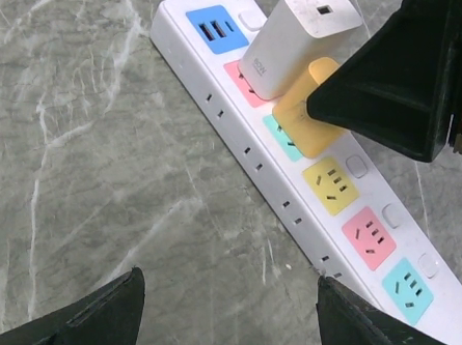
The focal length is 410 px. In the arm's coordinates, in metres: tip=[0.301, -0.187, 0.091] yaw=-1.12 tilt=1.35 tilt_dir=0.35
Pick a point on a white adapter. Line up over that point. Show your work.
White adapter: pixel (313, 19)
Going straight down, the gripper lands at: (167, 325)
Error right in the picture ≈ 0.037 m
Error up in the picture ≈ 0.152 m
Picture right, in the arm's axes = (cos(yaw), sin(yaw)) = (cos(-1.12), sin(-1.12)) = (0.436, -0.900)
Picture up, in the arm's axes = (-sin(yaw), cos(yaw)) = (0.900, 0.436)
Move = error right · picture right + error up · picture up = 0.037 · (0.436, -0.900) + 0.152 · (0.900, 0.436) = (0.153, 0.033) m
Goal = tip + move = (0.301, -0.187) + (0.153, 0.033) = (0.454, -0.154) m
Length of the move = √(0.153² + 0.033²) = 0.157 m
Lined up already (within 0.02 m)? 0.157 ≥ 0.02, so no
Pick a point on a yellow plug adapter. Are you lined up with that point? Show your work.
Yellow plug adapter: pixel (313, 136)
Going straight down, the gripper lands at: (167, 325)
Error right in the picture ≈ 0.063 m
Error up in the picture ≈ 0.113 m
Picture right, in the arm's axes = (cos(yaw), sin(yaw)) = (cos(-1.12), sin(-1.12)) = (0.436, -0.900)
Picture up, in the arm's axes = (-sin(yaw), cos(yaw)) = (0.900, 0.436)
Move = error right · picture right + error up · picture up = 0.063 · (0.436, -0.900) + 0.113 · (0.900, 0.436) = (0.129, -0.007) m
Goal = tip + move = (0.301, -0.187) + (0.129, -0.007) = (0.430, -0.194) m
Length of the move = √(0.129² + (-0.007)²) = 0.129 m
Lined up (within 0.02 m)? 0.129 ≥ 0.02, so no
